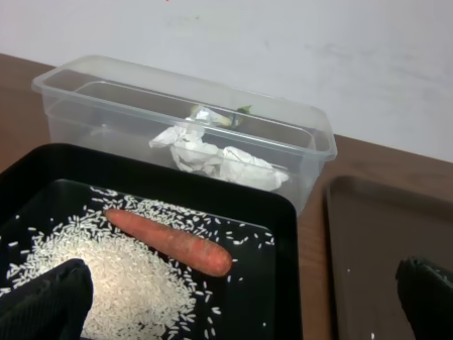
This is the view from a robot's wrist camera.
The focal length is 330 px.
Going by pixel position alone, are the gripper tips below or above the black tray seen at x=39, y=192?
below

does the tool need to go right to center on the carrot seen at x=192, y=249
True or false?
false

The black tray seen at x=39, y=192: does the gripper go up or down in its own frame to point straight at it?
down

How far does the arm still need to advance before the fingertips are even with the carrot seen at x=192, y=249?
~14.8cm

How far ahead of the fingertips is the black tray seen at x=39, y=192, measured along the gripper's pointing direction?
~21.3cm

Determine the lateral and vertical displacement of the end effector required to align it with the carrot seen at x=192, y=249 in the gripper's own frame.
left: 4.3cm, then down: 12.2cm

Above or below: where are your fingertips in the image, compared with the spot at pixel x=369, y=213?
below

